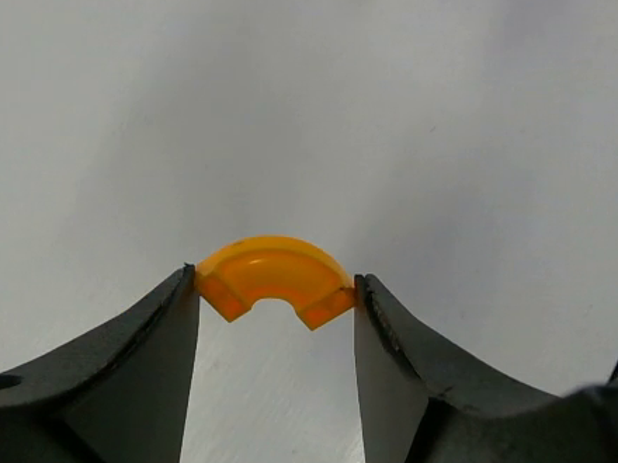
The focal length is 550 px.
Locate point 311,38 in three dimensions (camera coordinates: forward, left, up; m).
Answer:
(0.413, -0.002, 0.147)

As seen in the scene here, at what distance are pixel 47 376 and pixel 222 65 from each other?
361mm

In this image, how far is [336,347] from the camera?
380 mm

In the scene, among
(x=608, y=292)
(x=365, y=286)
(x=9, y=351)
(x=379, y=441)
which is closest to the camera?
(x=379, y=441)

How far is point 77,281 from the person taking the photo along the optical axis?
376 millimetres

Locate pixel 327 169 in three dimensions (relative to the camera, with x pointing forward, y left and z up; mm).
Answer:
(398, -14, 45)

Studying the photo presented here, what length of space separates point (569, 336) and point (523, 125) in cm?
15.7

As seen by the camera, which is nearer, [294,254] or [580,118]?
[294,254]

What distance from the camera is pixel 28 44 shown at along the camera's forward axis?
1.311ft

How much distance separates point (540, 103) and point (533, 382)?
0.206 meters

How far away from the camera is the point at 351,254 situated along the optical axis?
1.279 ft

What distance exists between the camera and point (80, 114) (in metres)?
0.394

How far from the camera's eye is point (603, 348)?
390mm

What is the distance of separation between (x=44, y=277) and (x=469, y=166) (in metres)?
0.313

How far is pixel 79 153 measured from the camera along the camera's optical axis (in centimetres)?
38.9

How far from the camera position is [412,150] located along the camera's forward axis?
404 mm

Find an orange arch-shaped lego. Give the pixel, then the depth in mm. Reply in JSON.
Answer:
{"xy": [268, 267], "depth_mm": 141}

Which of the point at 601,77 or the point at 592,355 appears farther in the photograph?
the point at 601,77
